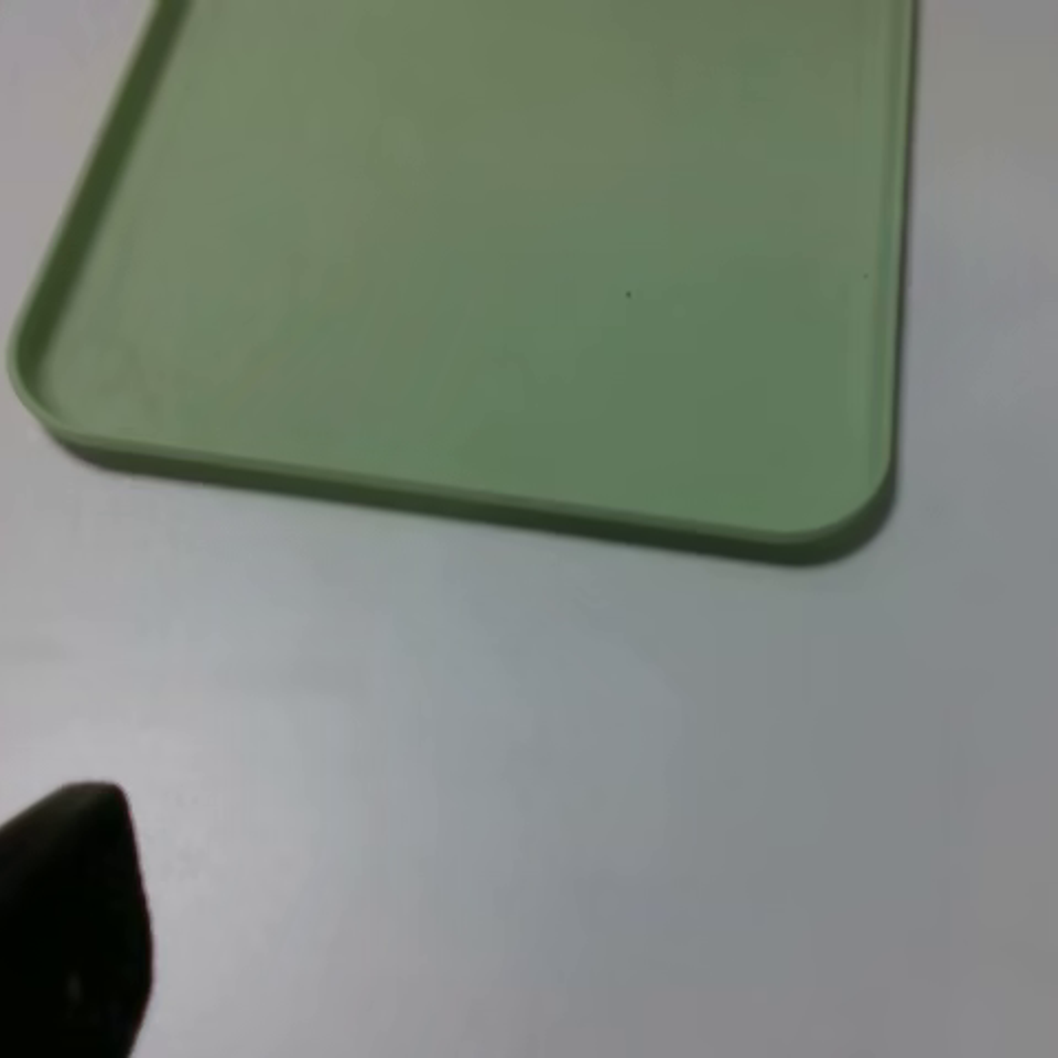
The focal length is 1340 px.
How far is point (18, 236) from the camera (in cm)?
44.6
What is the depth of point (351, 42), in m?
0.491
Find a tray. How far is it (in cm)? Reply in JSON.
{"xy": [494, 243], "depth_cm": 44.8}
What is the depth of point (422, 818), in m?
0.356
